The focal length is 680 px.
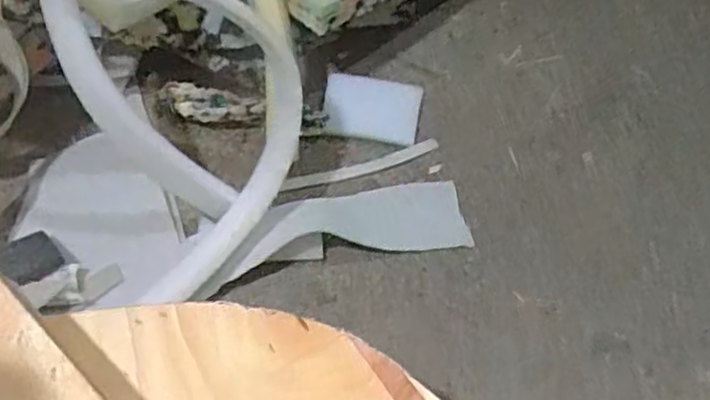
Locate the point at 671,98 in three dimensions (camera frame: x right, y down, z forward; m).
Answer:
(0.314, -0.101, 0.680)

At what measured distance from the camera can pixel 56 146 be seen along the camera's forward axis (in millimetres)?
654

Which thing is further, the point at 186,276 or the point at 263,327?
the point at 186,276

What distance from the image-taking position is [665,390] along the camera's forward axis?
51.4 centimetres

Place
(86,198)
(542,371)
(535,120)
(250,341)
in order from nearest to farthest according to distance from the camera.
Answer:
(250,341) → (542,371) → (86,198) → (535,120)

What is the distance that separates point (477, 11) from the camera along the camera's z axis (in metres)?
0.743

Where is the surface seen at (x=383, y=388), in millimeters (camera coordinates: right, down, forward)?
(15, 99, 359)

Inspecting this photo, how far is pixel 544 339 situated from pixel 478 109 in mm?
238

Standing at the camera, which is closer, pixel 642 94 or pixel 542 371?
pixel 542 371

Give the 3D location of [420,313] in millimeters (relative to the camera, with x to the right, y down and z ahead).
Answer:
(53, 91, 550)

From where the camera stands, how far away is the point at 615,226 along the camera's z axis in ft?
1.961

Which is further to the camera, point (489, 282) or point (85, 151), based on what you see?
point (85, 151)

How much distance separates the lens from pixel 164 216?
588 millimetres

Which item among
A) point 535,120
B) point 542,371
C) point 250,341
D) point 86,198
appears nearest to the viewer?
point 250,341

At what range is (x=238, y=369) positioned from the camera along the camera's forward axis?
14.37 inches

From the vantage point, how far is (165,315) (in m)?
0.382

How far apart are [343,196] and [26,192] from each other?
0.287 m

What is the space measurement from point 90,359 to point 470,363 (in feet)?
0.928

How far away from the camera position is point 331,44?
0.692 meters

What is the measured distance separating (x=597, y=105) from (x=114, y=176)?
1.519 ft

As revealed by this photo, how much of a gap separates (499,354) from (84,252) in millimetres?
353

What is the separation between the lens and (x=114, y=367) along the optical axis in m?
0.367

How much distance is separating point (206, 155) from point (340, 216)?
16.1 centimetres
